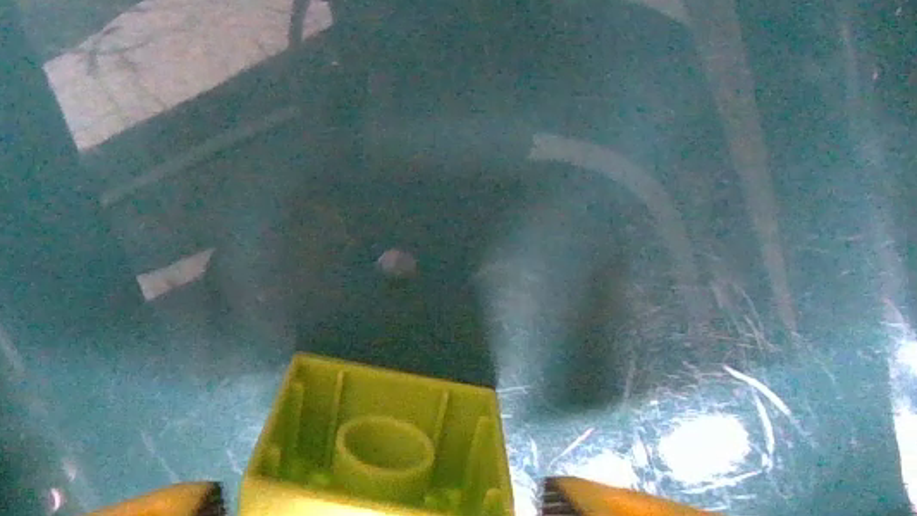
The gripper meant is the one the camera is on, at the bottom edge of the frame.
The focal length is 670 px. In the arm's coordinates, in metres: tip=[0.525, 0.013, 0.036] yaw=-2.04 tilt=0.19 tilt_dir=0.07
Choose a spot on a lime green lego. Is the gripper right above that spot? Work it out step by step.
Lime green lego: pixel (375, 461)
Where the gripper would land: (385, 510)
Error right in the image: about -0.001 m
Error up in the image: about 0.010 m
Image right, in the arm's axes = (cos(yaw), sin(yaw)) = (cos(-2.04), sin(-2.04)) = (-0.452, -0.892)
Image up, in the arm's axes = (-sin(yaw), cos(yaw)) = (0.892, -0.452)
Move = error right * image right + error up * image up = -0.001 * (-0.452, -0.892) + 0.010 * (0.892, -0.452) = (0.009, -0.004) m
Target = tip + move = (0.525, 0.013) + (0.009, -0.004) = (0.534, 0.009) m
Distance to move = sqrt(0.009^2 + (-0.004)^2) = 0.010 m
Lined up (within 0.02 m)? 0.010 < 0.02, so yes
